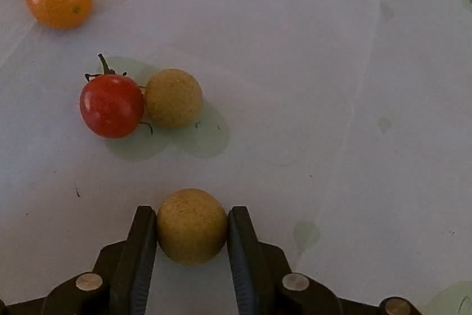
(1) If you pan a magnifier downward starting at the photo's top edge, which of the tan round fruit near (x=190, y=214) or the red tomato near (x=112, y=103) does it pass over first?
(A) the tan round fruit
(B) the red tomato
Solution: (B)
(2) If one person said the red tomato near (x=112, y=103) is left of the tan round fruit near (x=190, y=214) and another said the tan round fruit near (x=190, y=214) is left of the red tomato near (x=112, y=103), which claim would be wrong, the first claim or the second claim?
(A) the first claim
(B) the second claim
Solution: (B)
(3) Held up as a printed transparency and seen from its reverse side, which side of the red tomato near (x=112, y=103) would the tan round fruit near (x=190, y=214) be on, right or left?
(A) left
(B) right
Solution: (A)
